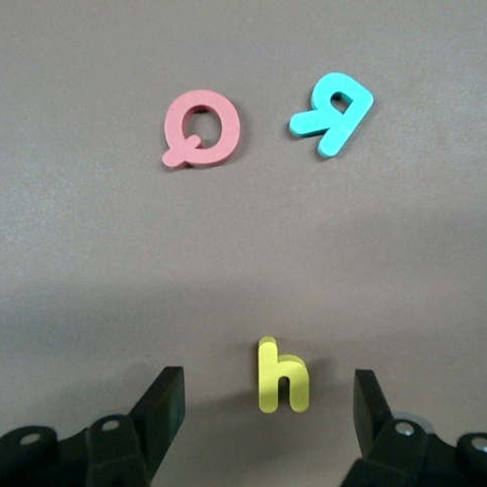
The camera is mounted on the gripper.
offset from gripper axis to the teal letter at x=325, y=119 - right by 24 mm and up by 118 mm
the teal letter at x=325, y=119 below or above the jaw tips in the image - above
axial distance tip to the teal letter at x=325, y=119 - 19 mm
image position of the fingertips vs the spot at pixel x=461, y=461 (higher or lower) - higher
